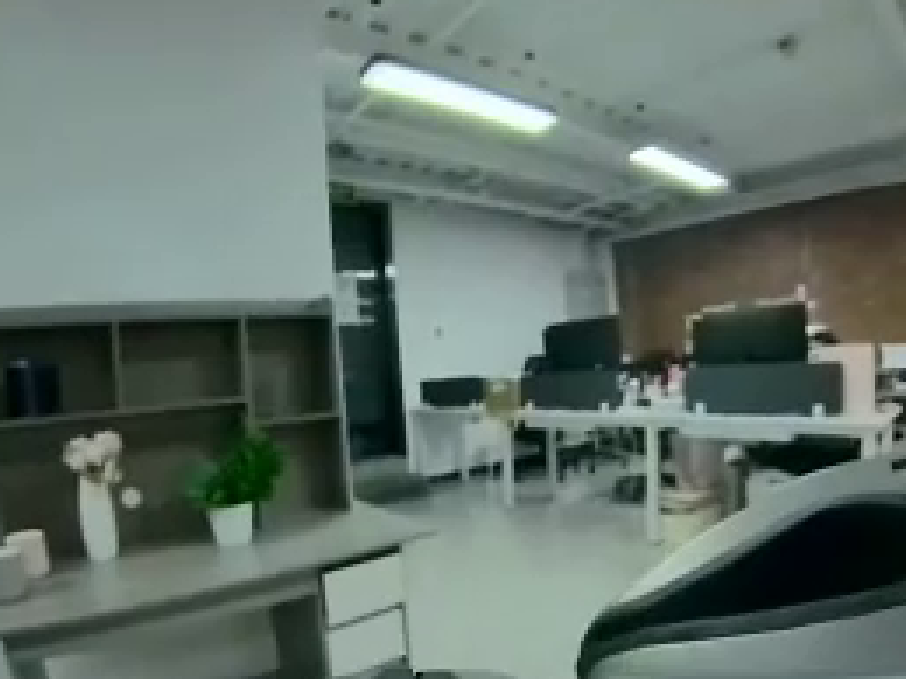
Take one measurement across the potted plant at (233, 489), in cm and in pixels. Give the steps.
True size ≈ 25.1 cm
Edge pixels: (213, 529), (262, 432)
Apparent size = √((262 - 213)² + (529 - 432)²) = 109 px
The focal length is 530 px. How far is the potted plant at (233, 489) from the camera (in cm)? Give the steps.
Distance = focal length · true size / apparent size = 530 · 25.1 / 109 = 122.0 cm
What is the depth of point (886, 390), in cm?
242.9
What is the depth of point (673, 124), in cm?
347.4
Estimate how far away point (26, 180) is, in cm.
109.0
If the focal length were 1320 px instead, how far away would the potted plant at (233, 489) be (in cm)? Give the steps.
Distance = focal length · true size / apparent size = 1320 · 25.1 / 109 = 304.0 cm
